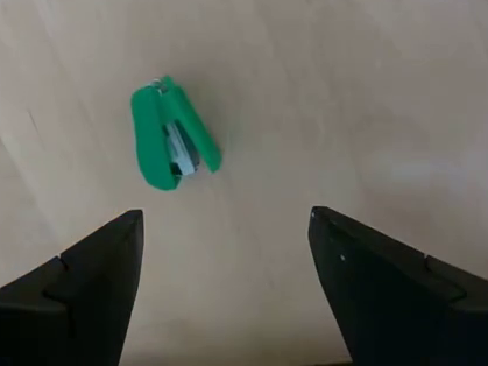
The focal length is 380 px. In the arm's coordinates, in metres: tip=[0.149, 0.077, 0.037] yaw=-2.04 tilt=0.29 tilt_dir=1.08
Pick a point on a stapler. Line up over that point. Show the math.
Stapler: pixel (176, 142)
Going straight down, the gripper lands at: (247, 170)
Error right in the image ≈ -0.025 m
Error up in the image ≈ 0.013 m
Image right, in the arm's axes = (cos(yaw), sin(yaw)) = (cos(-2.04), sin(-2.04)) = (-0.452, -0.892)
Image up, in the arm's axes = (-sin(yaw), cos(yaw)) = (0.892, -0.452)
Move = error right × image right + error up × image up = -0.025 × (-0.452, -0.892) + 0.013 × (0.892, -0.452) = (0.023, 0.016) m
Goal = tip + move = (0.149, 0.077) + (0.023, 0.016) = (0.172, 0.093) m
Length of the move = √(0.023² + 0.016²) = 0.028 m
Lined up already (within 0.02 m)? 0.028 ≥ 0.02, so no
